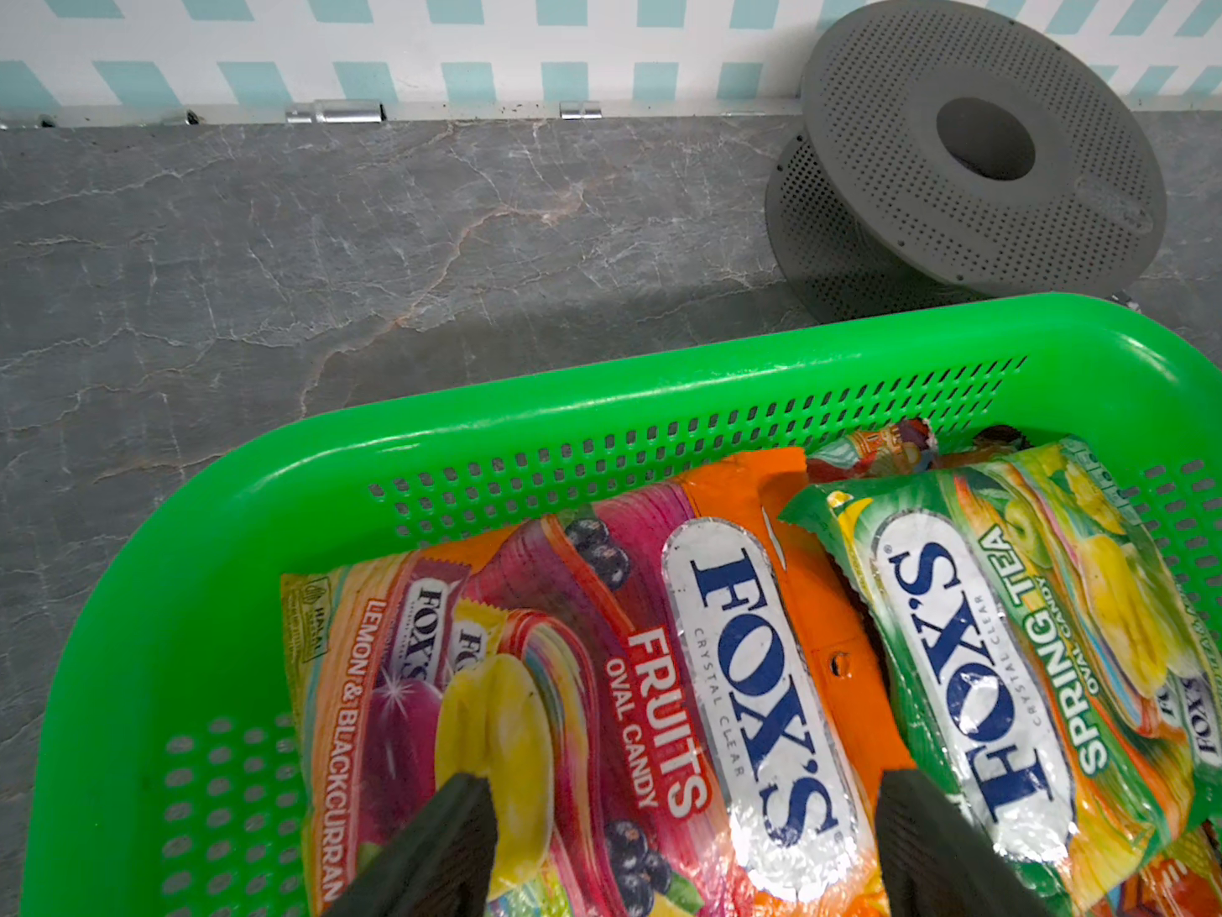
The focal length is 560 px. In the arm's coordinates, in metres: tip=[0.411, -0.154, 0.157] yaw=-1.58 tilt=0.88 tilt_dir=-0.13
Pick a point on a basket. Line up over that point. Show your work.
Basket: pixel (162, 904)
Spot straight below the gripper: (645, 787)
Offset right in the picture ≈ -0.112 m
Offset up in the picture ≈ -0.022 m
Picture right, in the arm's axes = (cos(yaw), sin(yaw)) = (cos(-1.58), sin(-1.58)) = (-0.009, -1.000)
Picture up, in the arm's axes = (-sin(yaw), cos(yaw)) = (1.000, -0.009)
Move = offset right × picture right + offset up × picture up = -0.112 × (-0.009, -1.000) + (-0.022) × (1.000, -0.009) = (-0.021, 0.112) m
Target = tip + move = (0.411, -0.154) + (-0.021, 0.112) = (0.390, -0.042) m
Distance to move = √((-0.021)² + 0.112²) = 0.114 m
Lined up to begin with (within 0.02 m)? 0.114 ≥ 0.02, so no
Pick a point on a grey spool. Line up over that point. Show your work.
Grey spool: pixel (984, 155)
Spot straight below the gripper: (645, 787)
Offset right in the picture ≈ 0.181 m
Offset up in the picture ≈ 0.283 m
Picture right, in the arm's axes = (cos(yaw), sin(yaw)) = (cos(-1.58), sin(-1.58)) = (-0.009, -1.000)
Picture up, in the arm's axes = (-sin(yaw), cos(yaw)) = (1.000, -0.009)
Move = offset right × picture right + offset up × picture up = 0.181 × (-0.009, -1.000) + 0.283 × (1.000, -0.009) = (0.281, -0.184) m
Target = tip + move = (0.411, -0.154) + (0.281, -0.184) = (0.692, -0.338) m
Distance to move = √(0.281² + (-0.184)²) = 0.336 m
Lined up to begin with (within 0.02 m)? 0.336 ≥ 0.02, so no
